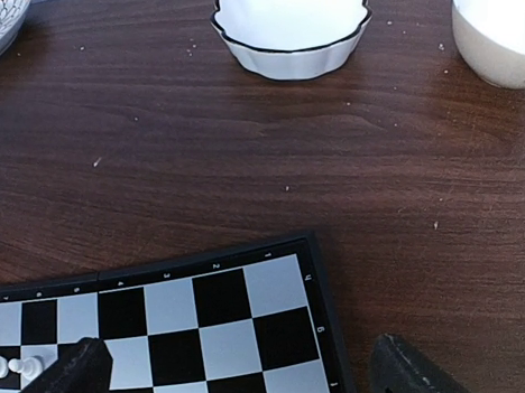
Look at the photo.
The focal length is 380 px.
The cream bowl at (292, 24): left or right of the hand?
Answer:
right
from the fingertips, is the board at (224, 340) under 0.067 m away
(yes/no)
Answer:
no
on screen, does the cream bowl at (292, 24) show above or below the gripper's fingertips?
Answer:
above
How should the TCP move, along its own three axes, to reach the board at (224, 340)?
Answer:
0.007 m left, 0.086 m down and 0.077 m forward
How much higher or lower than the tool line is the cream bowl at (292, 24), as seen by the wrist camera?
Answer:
0.066 m up
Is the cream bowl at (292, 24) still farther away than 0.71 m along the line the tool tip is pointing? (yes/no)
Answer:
no
